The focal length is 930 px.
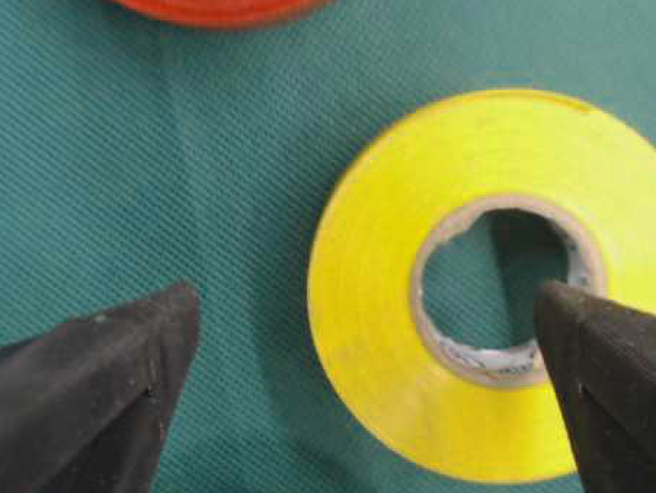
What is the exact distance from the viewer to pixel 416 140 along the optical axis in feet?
0.561

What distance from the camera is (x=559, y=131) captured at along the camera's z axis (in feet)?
0.559

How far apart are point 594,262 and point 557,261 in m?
0.018

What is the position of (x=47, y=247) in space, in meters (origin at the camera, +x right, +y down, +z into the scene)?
(-0.058, 0.000, 0.193)

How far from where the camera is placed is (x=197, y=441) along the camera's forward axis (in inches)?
7.87

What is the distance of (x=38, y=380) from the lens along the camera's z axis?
0.359 ft

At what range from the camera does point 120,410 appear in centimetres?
12.6

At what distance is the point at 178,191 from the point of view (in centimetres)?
19.2

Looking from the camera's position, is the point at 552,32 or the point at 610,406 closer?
the point at 610,406

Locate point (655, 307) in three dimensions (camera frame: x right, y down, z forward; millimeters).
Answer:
(62, 12, 174)

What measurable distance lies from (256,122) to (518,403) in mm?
77

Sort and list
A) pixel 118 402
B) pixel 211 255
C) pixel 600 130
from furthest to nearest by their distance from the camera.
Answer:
pixel 211 255, pixel 600 130, pixel 118 402

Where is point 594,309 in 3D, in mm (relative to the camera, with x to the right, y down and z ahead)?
(41, 10, 142)

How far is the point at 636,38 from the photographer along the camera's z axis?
0.188 meters

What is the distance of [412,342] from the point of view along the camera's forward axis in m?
0.174

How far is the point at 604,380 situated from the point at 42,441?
7.7 centimetres

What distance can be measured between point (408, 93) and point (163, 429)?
85 millimetres

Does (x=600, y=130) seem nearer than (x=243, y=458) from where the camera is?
Yes

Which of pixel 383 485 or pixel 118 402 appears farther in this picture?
pixel 383 485

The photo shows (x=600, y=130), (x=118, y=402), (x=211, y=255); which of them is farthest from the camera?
(x=211, y=255)

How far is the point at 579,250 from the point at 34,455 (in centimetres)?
11.4

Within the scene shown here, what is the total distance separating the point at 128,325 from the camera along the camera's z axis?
0.440ft

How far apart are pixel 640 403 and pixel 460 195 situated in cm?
6.4
